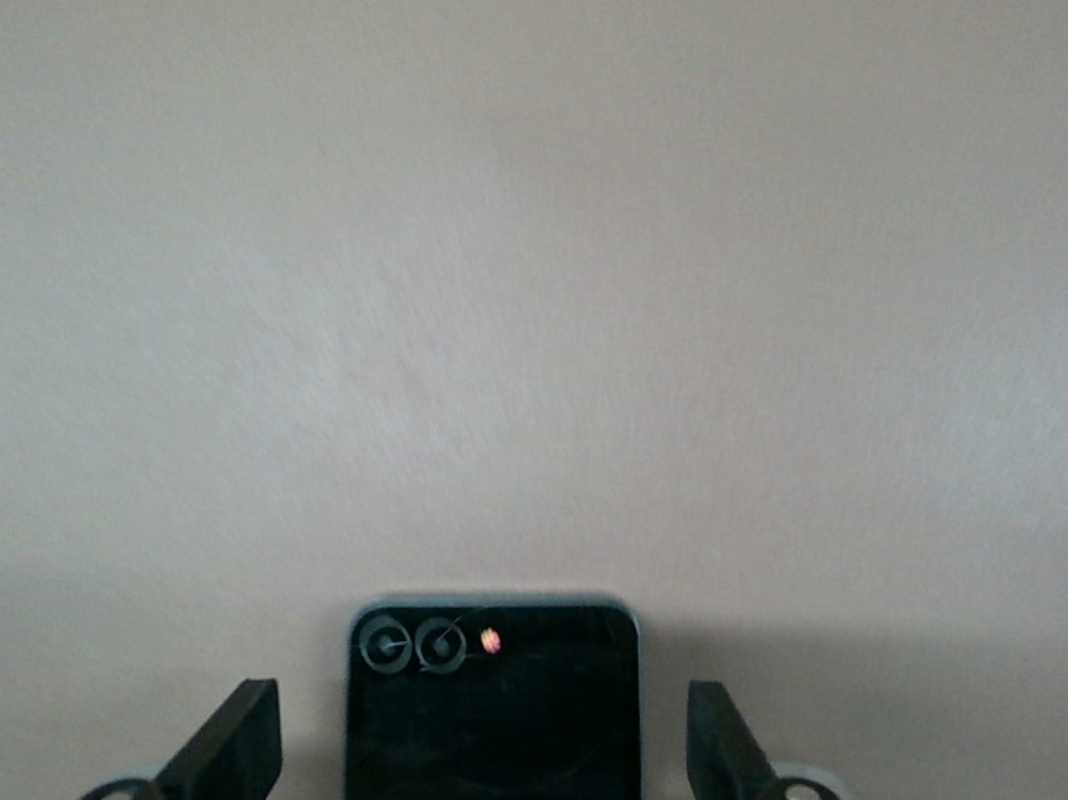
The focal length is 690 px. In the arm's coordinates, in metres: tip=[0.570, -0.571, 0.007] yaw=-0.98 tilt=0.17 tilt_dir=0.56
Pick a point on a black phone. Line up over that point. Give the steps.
Black phone: pixel (492, 743)
Going straight down, the gripper lands at: (485, 690)
Offset right in the picture: about 0.001 m
Offset up in the picture: about -0.013 m
Picture right, in the arm's axes = (cos(yaw), sin(yaw)) = (cos(-0.98), sin(-0.98)) = (0.557, -0.830)
Picture up, in the arm's axes = (-sin(yaw), cos(yaw)) = (0.830, 0.557)
Move = offset right * picture right + offset up * picture up = 0.001 * (0.557, -0.830) + (-0.013) * (0.830, 0.557) = (-0.010, -0.008) m
Target = tip + move = (0.570, -0.571) + (-0.010, -0.008) = (0.560, -0.579) m
Distance to move = sqrt((-0.010)^2 + (-0.008)^2) = 0.013 m
Already lined up (within 0.02 m)? 0.013 < 0.02, so yes
